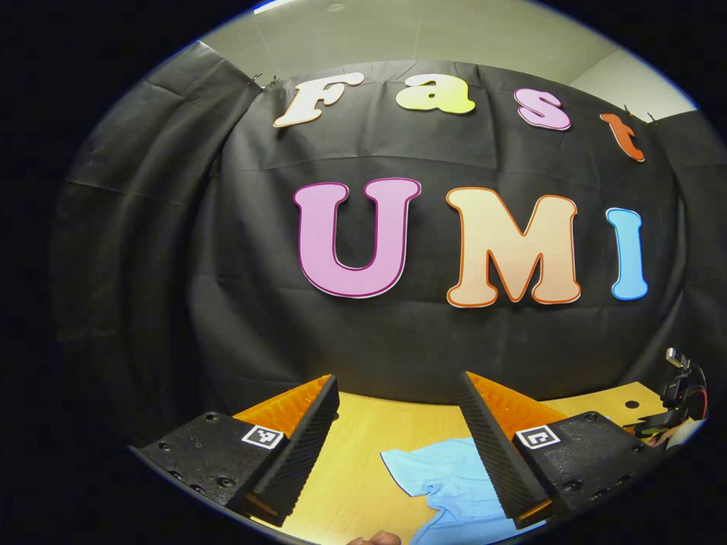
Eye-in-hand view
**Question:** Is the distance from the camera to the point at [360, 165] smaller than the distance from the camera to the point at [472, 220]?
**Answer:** Nope.

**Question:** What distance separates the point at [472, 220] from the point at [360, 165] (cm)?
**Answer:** They're about 32.4 cm apart.

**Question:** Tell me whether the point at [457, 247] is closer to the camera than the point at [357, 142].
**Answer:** Yep.

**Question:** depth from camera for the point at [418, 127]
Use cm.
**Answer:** Somewhere near 54.4 cm.

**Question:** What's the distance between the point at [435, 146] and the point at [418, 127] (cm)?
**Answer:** roughly 9.6 cm

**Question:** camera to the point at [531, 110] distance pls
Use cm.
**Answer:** Somewhere near 45.1 cm.

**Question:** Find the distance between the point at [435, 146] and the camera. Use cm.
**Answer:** Its depth is about 52.4 cm.

